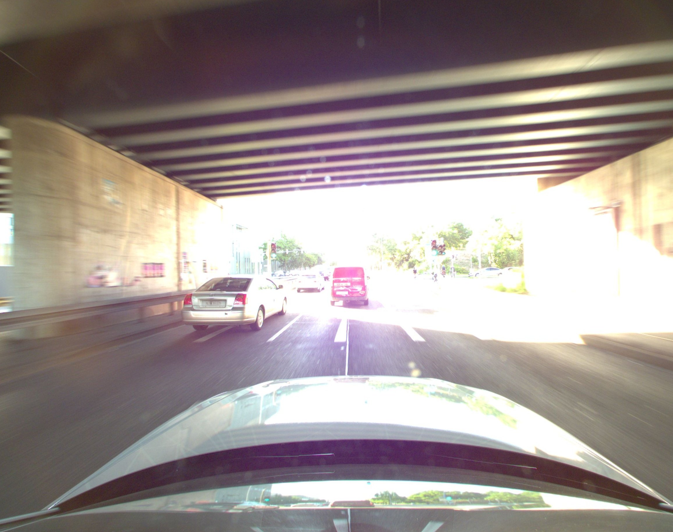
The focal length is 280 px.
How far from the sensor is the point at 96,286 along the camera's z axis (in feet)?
24.2

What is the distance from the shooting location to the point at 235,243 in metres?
64.0

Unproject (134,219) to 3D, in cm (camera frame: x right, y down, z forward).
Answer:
(-600, -135, 872)

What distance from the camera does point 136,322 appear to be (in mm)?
8087

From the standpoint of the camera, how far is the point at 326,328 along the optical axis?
7585 mm

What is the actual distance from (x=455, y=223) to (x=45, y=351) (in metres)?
81.5

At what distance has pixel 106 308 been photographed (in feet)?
21.9

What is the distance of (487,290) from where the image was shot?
1588cm

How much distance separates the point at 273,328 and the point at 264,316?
520mm

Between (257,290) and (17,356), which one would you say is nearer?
(17,356)

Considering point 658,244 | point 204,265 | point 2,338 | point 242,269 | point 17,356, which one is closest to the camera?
point 17,356

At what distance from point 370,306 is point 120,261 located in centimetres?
860

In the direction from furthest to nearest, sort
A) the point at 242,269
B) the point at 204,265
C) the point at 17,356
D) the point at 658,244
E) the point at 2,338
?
1. the point at 242,269
2. the point at 204,265
3. the point at 658,244
4. the point at 2,338
5. the point at 17,356

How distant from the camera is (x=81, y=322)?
693 centimetres

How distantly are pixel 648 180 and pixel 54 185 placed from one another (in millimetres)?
15135

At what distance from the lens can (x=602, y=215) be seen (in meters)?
8.85

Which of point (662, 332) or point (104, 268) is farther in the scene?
point (104, 268)

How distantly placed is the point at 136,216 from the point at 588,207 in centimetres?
1491

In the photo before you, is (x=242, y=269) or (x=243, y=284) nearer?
(x=243, y=284)

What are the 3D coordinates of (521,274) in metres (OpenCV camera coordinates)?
(10.97, 0.48, 16.11)

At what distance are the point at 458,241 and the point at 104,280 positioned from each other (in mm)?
66624

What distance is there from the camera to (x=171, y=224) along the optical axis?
34.3ft

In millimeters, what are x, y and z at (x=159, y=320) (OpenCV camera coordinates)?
(-5021, 1552, 8257)
